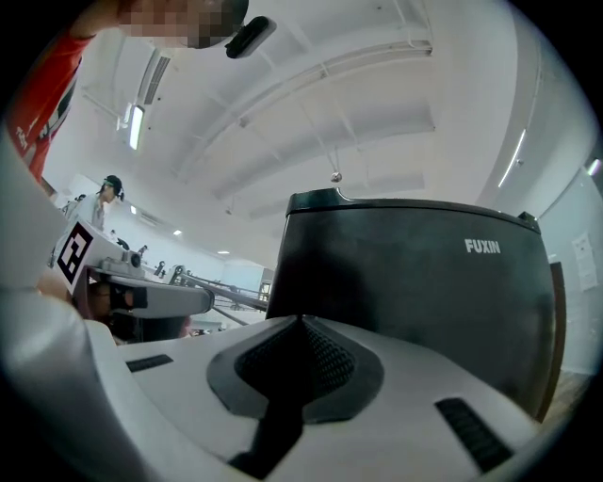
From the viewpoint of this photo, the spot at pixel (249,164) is 306.1 cm away.
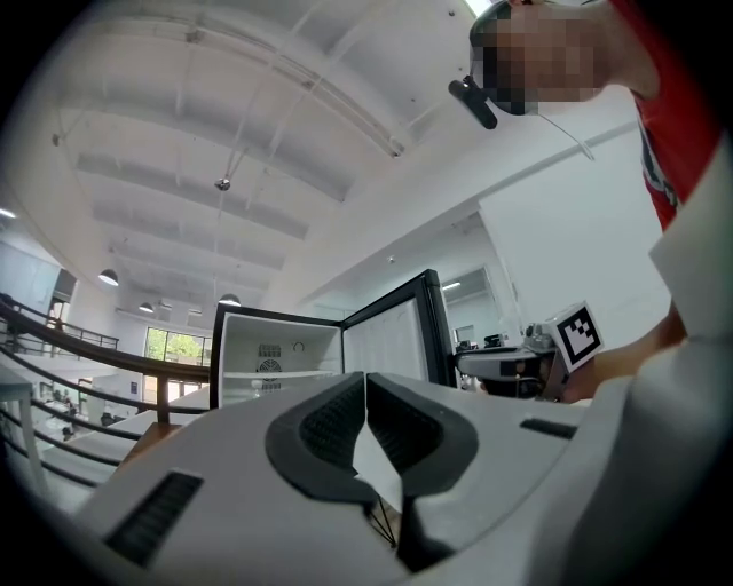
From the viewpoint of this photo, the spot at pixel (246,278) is 502.8 cm away.
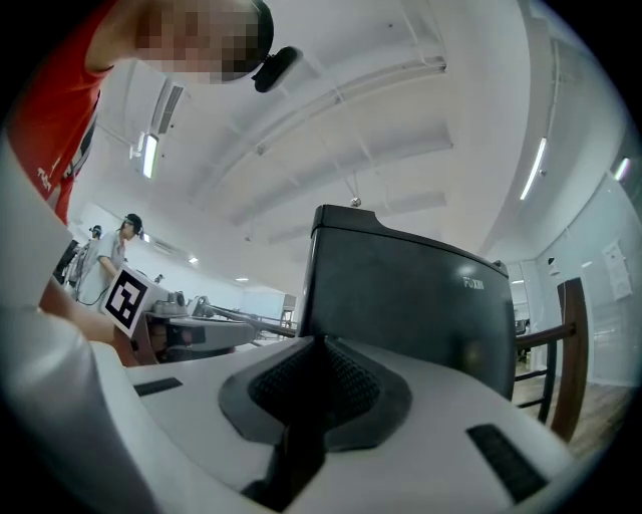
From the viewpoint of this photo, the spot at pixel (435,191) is 271.2 cm away.
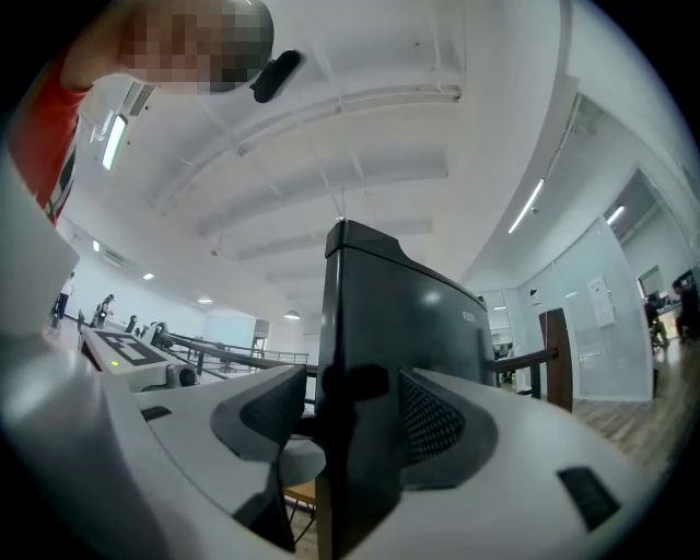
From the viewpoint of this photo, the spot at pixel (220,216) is 313.1 cm away.
